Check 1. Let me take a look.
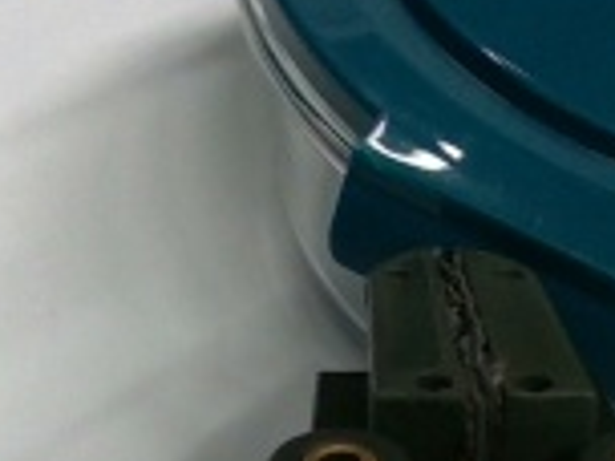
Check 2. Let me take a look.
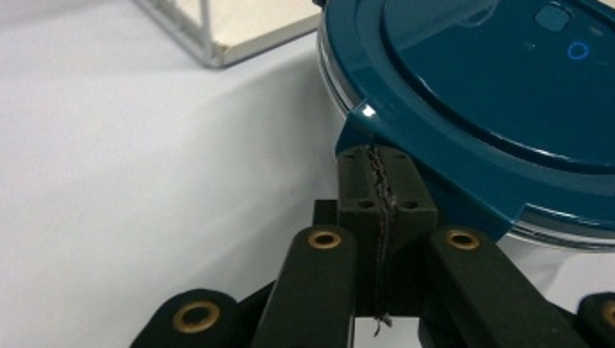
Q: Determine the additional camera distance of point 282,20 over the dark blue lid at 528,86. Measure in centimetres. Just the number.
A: 9.5
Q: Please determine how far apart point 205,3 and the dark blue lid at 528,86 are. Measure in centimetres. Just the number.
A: 15.2
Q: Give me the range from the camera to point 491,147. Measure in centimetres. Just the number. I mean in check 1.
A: 10.4
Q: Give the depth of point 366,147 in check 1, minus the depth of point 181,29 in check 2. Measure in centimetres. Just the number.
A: -11.1
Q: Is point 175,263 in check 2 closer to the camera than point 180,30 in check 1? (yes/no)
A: Yes
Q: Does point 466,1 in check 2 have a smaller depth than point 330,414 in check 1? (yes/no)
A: No
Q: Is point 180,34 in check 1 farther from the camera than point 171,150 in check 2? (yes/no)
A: Yes
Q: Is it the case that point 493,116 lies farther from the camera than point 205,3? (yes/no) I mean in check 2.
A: No
